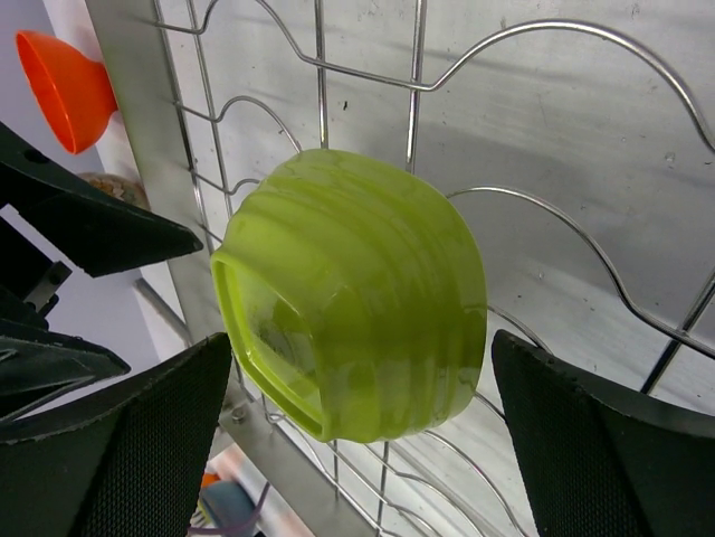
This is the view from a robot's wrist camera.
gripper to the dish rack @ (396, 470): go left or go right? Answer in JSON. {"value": "right"}
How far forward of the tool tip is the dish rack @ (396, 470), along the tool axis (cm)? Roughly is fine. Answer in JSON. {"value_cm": 2}
